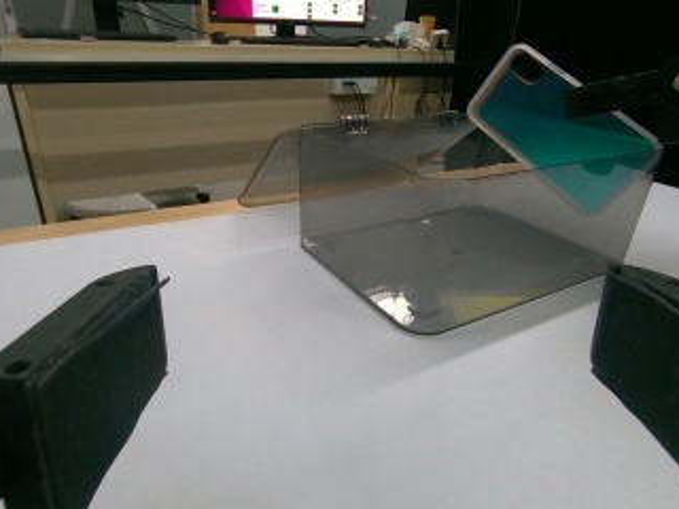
> camera to the spot at (75, 281) distance pls
12.6 inches
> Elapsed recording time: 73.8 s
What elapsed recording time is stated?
The stated elapsed recording time is 73.8 seconds.
> I want to know how far the spot at (321, 278) is from the camera.
13.4 inches
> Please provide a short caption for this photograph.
Robotic grippers at a white work surface
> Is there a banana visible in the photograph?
No, there is not.
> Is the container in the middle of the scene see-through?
Yes, the container is made of a transparent, grey-tinted material.
> I'd like to know the distance between the case at (556, 128) and the box at (450, 244).
7.6 inches
> Out of the box at (450, 244) and the case at (556, 128), which is closer in?
The box
